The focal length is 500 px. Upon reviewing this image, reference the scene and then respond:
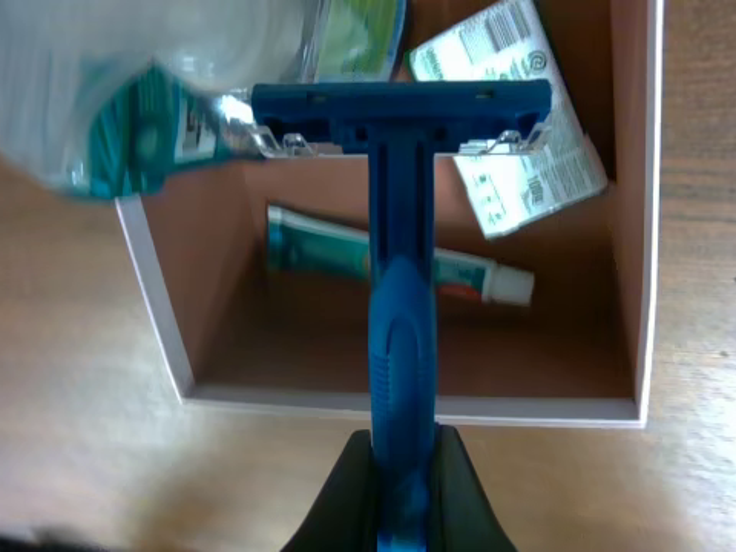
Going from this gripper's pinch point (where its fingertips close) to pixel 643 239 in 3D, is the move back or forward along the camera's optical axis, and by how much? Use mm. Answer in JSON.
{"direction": "forward", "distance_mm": 54}

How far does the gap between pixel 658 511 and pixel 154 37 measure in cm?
32.7

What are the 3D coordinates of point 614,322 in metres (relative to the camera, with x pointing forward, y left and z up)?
(0.237, -0.120, -0.023)

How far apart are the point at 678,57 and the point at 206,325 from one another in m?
0.240

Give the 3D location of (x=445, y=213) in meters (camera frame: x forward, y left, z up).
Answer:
(0.250, -0.039, 0.031)

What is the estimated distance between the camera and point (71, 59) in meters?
0.106

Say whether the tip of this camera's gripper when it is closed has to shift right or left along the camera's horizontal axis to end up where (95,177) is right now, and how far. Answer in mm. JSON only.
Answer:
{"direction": "left", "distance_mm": 84}

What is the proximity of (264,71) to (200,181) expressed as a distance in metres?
0.119

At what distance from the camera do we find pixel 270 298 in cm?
29.6

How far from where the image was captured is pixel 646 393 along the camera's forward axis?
0.520ft

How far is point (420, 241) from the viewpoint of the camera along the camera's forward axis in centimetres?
6.9

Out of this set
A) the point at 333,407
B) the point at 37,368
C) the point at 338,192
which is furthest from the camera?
the point at 37,368

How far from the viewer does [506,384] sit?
0.200 metres

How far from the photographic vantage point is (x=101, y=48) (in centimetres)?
10.9

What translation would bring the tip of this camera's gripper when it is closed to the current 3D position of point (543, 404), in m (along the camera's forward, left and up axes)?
(0.086, -0.061, -0.013)

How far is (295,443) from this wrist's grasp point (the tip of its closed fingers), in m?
0.266

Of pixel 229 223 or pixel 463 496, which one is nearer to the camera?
pixel 463 496

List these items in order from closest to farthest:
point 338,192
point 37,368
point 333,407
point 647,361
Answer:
1. point 647,361
2. point 333,407
3. point 338,192
4. point 37,368

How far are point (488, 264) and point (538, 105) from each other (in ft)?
0.581

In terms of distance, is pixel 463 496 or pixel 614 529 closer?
pixel 463 496

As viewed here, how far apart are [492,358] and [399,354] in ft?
0.542

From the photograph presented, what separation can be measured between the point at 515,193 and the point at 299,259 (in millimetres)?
125

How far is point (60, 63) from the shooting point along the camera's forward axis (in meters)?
0.106

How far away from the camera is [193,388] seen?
0.229m

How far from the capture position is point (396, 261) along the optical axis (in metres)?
0.068

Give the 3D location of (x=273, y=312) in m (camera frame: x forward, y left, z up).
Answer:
(0.295, 0.055, -0.021)

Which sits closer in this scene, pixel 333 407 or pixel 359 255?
pixel 333 407
